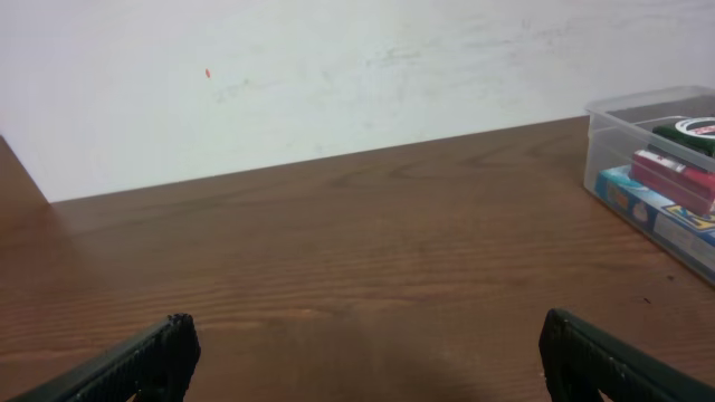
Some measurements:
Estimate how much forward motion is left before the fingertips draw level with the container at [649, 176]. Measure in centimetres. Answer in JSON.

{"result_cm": 25.2}

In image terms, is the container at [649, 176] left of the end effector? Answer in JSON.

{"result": false}

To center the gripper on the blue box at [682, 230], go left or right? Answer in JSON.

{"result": "right"}

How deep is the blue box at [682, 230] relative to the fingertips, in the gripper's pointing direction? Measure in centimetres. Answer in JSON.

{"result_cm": 19.8}

